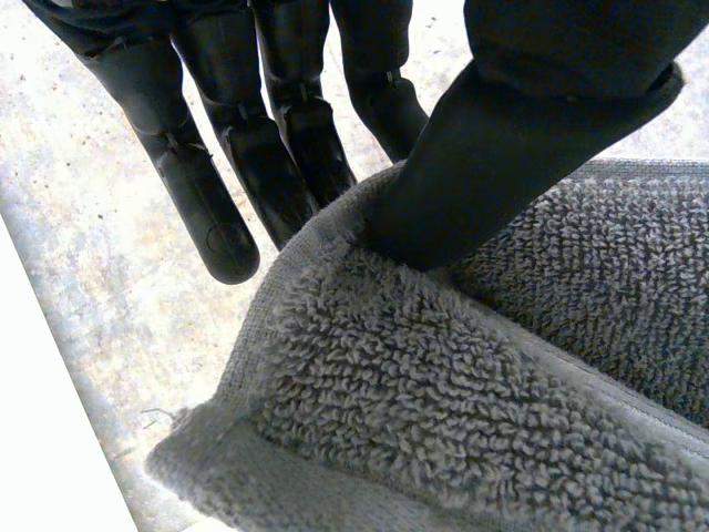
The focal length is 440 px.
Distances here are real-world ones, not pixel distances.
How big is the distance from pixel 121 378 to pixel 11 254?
238mm

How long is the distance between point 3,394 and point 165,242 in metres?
0.276

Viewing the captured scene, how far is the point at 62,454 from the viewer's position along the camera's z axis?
0.537 meters

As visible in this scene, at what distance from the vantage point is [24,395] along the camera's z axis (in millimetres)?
557

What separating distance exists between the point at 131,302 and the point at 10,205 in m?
0.228

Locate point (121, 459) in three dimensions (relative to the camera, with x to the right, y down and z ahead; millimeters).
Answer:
(-336, 272, 618)

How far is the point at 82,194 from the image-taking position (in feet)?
2.134

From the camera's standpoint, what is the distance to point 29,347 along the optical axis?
1.942 feet

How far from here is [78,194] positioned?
65.0 cm

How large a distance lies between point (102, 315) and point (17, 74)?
39.2 cm

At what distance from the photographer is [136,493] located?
0.616 meters

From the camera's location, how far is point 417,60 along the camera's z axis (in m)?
0.738

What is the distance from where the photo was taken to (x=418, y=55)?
0.739 meters

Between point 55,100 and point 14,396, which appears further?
point 55,100

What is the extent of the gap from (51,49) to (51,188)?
0.221 metres

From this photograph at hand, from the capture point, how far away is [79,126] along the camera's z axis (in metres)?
0.660

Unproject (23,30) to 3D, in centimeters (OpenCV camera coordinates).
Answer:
(-51.0, -36.8, 66.5)

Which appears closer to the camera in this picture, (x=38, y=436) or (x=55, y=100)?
(x=38, y=436)

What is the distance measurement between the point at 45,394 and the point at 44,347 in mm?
67

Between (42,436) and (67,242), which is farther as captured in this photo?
(67,242)

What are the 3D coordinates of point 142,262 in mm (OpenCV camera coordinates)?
(-320, -11, 650)
